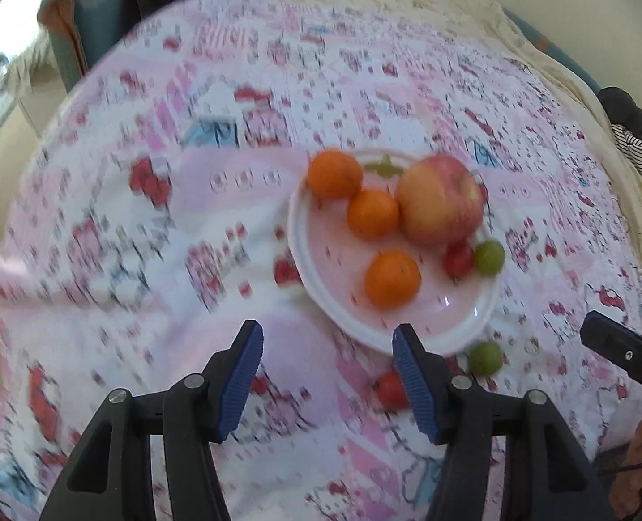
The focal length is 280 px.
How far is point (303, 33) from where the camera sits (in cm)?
35.5

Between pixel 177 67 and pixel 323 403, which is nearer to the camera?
pixel 323 403

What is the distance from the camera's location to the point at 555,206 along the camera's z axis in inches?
11.16

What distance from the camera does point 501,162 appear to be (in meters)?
0.298

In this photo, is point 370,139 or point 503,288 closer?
point 503,288

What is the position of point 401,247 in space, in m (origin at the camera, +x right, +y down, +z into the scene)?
(0.072, -0.011, 0.238)

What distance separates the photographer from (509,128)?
0.349m

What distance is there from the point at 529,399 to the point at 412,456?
0.432 feet

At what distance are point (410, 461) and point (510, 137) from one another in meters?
0.460

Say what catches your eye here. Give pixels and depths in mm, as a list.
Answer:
- apple (438,199): 188 mm

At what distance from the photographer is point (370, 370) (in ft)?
0.604

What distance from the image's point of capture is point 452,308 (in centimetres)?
21.9

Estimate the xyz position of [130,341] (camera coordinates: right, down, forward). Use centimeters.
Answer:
(-12.7, 5.4, 14.6)

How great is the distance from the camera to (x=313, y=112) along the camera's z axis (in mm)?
267

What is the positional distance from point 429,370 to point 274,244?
0.498 ft

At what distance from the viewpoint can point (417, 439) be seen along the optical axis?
0.157 m

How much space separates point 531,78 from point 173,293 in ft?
3.468

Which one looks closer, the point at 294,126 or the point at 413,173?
the point at 413,173
